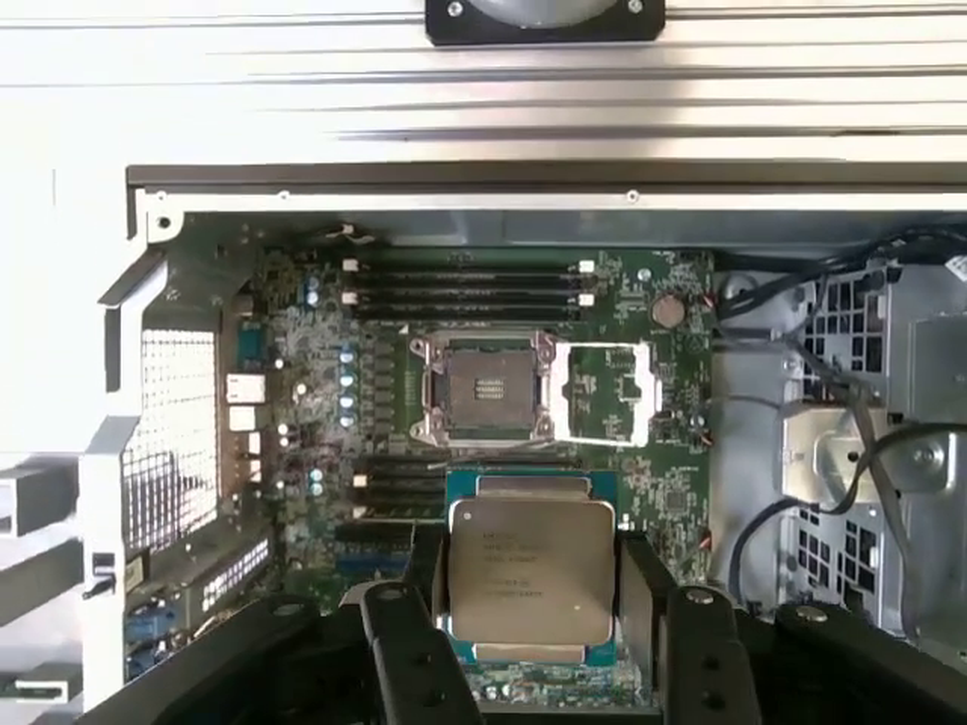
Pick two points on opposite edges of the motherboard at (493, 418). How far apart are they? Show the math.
Actual span ≈ 28.5 cm
Opposite edges: (271, 418), (707, 418)
Span in the image = 707 − 271 = 436 px
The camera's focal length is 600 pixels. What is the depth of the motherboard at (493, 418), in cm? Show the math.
Distance = focal length × actual span ÷ span in the image = 600 × 28.5 ÷ 436 = 39.2 cm
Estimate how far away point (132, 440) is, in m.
0.270
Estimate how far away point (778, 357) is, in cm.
40.2
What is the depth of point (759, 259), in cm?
39.9
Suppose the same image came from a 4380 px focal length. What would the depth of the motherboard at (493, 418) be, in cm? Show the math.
Distance = focal length × actual span ÷ span in the image = 4380 × 28.5 ÷ 436 = 286.3 cm
